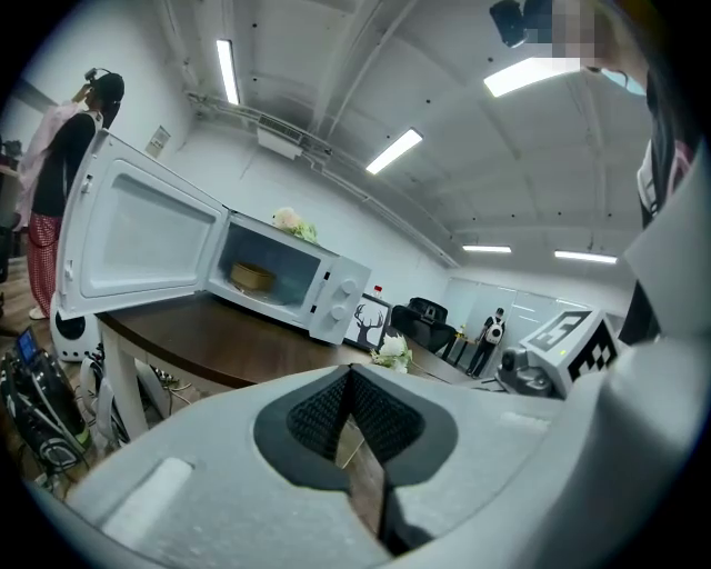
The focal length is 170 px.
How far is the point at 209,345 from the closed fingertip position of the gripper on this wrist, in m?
0.296

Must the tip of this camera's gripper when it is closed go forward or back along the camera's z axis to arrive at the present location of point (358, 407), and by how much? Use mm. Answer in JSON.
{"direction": "back", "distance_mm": 19}

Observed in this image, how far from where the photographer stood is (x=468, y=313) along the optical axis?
4.246 m

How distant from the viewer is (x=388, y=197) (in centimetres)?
366.5

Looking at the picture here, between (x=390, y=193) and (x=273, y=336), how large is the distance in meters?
4.123

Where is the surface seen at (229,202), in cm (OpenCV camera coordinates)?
(-257.8, -166.2, 280.7)

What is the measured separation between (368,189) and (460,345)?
444.6cm

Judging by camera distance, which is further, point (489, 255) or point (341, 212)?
point (489, 255)

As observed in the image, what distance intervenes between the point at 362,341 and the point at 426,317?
2.569 ft

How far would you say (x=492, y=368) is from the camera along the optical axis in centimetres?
310.6

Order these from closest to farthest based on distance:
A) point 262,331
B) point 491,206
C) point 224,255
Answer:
point 262,331 → point 224,255 → point 491,206

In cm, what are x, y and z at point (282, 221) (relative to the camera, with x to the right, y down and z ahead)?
(-22.3, -19.2, 48.5)

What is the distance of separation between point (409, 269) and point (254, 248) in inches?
177.22

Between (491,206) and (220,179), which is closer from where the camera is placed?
(220,179)

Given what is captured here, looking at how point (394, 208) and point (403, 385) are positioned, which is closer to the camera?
point (403, 385)

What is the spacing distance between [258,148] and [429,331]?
4.563m

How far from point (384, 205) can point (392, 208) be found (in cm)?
30.3

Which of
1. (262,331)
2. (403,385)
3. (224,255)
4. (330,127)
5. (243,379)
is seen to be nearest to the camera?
(403,385)

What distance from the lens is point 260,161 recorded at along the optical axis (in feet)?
9.464

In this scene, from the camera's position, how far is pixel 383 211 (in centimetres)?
377.7

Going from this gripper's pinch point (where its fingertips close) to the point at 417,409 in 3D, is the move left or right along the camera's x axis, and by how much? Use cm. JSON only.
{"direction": "right", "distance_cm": 1.8}

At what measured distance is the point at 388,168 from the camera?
336.6 cm

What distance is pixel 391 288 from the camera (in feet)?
14.778

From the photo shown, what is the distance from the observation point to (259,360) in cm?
26.9

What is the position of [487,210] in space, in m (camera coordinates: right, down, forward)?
(3.230, -1.762, 3.263)

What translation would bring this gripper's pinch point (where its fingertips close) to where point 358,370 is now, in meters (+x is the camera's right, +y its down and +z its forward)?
(-0.005, 0.001, -0.013)

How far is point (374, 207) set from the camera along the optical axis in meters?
3.749
